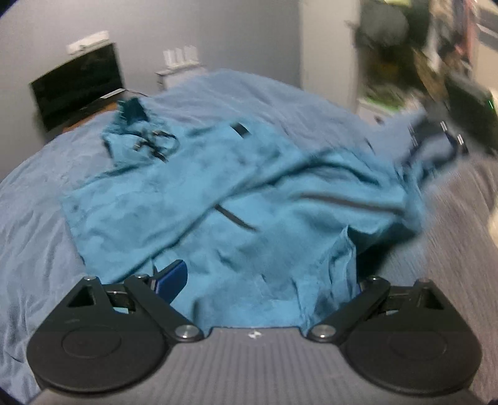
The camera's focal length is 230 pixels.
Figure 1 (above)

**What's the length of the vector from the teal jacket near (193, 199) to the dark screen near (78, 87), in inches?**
76.2 in

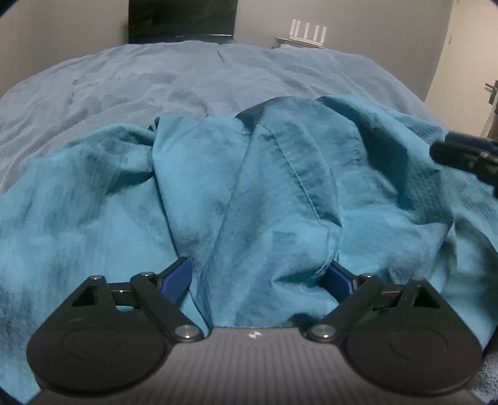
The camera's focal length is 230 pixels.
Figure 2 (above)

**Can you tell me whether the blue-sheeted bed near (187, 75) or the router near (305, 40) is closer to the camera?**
The blue-sheeted bed

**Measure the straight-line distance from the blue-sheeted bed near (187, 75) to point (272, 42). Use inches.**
59.2 in

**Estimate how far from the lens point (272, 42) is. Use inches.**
60.0 in

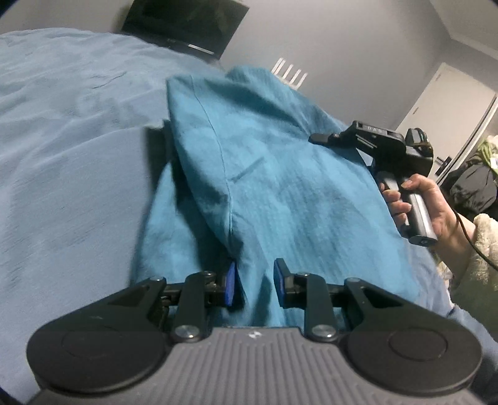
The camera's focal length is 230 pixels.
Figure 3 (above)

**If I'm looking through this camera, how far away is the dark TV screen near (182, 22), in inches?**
48.7 in

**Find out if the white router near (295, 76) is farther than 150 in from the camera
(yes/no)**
No

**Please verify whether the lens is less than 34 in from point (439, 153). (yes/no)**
No

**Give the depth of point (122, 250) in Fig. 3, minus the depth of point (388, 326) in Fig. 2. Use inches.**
4.4 in

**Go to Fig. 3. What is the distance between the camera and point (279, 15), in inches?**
54.8 in

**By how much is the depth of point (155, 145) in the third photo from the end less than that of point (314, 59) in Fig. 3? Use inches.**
42.9 in

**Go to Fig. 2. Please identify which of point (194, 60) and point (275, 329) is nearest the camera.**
Point (275, 329)

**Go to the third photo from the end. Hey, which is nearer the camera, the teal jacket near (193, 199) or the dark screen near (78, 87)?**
The teal jacket

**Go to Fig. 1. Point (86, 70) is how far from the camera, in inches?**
52.8 in

